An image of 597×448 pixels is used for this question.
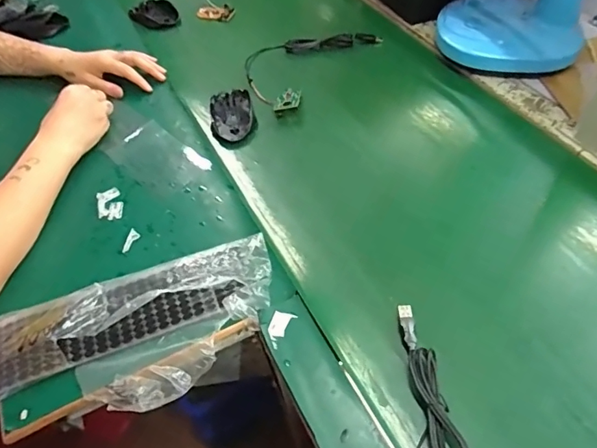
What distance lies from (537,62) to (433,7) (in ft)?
0.89

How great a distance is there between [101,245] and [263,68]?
39.3 cm

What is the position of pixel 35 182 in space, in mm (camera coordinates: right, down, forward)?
(-318, -49, 585)

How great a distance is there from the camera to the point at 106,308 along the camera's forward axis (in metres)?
0.49

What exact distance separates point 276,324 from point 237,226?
143 millimetres

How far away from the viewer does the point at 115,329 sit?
1.566ft

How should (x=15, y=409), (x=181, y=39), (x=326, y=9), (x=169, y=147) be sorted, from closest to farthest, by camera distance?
(x=15, y=409) → (x=169, y=147) → (x=181, y=39) → (x=326, y=9)

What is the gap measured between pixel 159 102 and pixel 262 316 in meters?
0.43

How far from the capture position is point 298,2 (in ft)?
4.27

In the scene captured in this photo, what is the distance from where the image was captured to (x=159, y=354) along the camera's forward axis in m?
0.46

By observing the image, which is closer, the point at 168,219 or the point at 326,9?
the point at 168,219

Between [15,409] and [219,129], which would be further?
[219,129]

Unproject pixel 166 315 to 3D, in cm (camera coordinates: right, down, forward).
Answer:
(-13.4, 9.4, 48.3)

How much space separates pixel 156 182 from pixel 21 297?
204mm

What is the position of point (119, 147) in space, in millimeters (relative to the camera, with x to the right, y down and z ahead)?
(-249, -106, 671)

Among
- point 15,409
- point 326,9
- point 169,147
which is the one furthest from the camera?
point 326,9

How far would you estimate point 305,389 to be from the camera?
42.6cm

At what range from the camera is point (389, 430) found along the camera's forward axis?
0.40 metres

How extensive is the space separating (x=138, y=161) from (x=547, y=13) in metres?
0.65

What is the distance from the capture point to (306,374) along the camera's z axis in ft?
1.43

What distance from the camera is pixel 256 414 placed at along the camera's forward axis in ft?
3.25

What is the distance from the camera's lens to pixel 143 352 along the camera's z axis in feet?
1.52

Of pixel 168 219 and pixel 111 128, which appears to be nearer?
pixel 168 219
